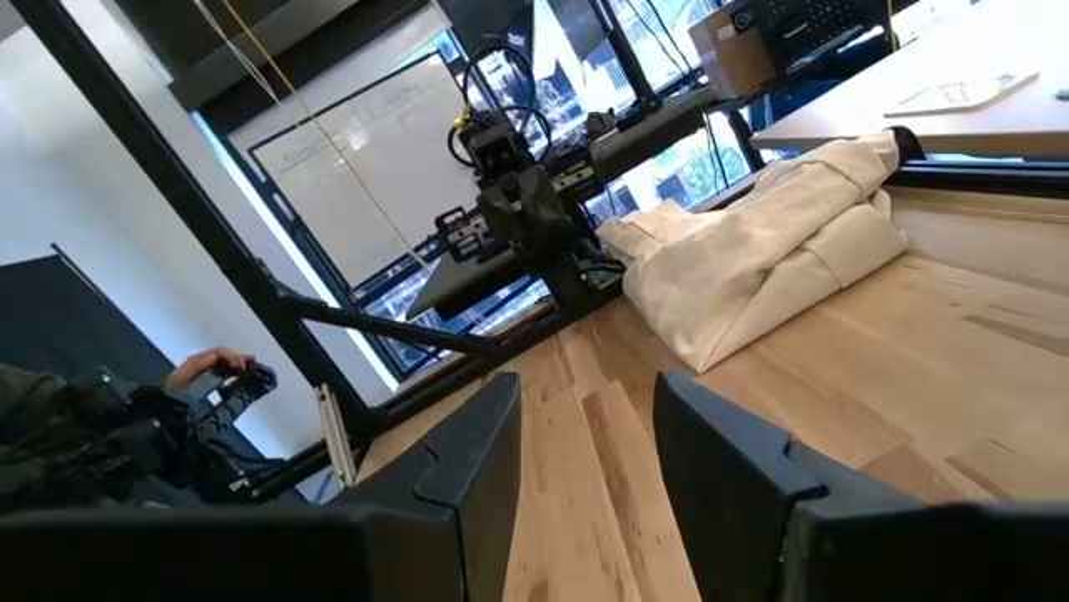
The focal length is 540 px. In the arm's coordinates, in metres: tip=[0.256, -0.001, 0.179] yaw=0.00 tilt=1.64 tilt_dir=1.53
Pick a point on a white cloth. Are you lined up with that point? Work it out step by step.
White cloth: pixel (769, 234)
Spot straight below the gripper: below the image
Error right in the image ≈ 0.152 m
Error up in the image ≈ 0.389 m
Image right, in the arm's axes = (cos(yaw), sin(yaw)) = (cos(0.00), sin(0.00)) = (1.000, 0.000)
Image up, in the arm's axes = (-sin(yaw), cos(yaw)) = (0.000, 1.000)
Move = error right × image right + error up × image up = 0.152 × (1.000, 0.000) + 0.389 × (0.000, 1.000) = (0.152, 0.389) m
Goal = tip + move = (0.256, -0.001) + (0.152, 0.389) = (0.408, 0.388) m
Length of the move = √(0.152² + 0.389²) = 0.418 m
Lined up (within 0.02 m)? 0.418 ≥ 0.02, so no
